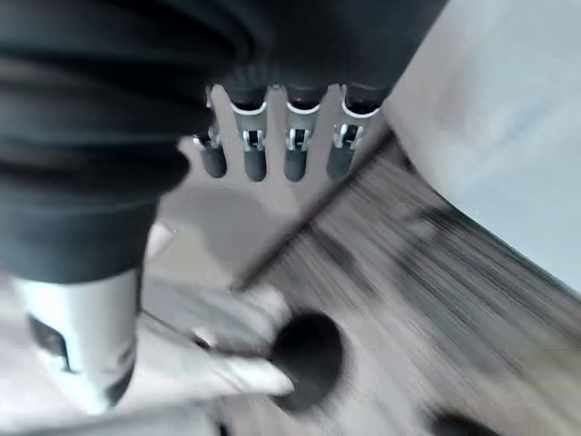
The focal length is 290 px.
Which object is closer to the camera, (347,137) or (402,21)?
(402,21)

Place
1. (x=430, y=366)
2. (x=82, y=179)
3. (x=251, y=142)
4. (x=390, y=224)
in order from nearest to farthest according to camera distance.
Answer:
1. (x=82, y=179)
2. (x=251, y=142)
3. (x=430, y=366)
4. (x=390, y=224)

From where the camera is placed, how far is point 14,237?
68mm

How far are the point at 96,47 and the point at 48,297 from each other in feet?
0.24

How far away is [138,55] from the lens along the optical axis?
0.153 feet

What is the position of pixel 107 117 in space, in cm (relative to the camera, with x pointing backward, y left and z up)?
(-5.0, 2.9, 2.0)

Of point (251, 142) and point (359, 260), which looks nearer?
point (251, 142)

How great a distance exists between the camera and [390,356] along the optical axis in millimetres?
730

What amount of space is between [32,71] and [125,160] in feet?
0.07

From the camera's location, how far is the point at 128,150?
6.1 cm

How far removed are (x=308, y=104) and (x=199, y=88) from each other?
0.09 meters

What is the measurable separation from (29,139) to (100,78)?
0.02 m

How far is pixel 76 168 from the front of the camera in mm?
54

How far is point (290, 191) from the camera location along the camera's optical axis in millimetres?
916

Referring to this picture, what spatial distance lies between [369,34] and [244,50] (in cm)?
3.0

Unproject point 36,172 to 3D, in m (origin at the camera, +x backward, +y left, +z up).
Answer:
(-0.052, 0.044, 0.011)

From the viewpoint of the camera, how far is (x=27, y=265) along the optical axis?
7.4cm

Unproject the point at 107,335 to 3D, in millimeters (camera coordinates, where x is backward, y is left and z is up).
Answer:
(-101, 59, -36)

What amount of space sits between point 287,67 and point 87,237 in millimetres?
66

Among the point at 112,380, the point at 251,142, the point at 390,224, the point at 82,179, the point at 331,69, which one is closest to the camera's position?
the point at 82,179

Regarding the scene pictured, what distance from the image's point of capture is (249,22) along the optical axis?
5.4 centimetres

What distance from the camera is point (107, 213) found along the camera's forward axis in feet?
0.23

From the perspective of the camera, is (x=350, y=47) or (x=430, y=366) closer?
(x=350, y=47)
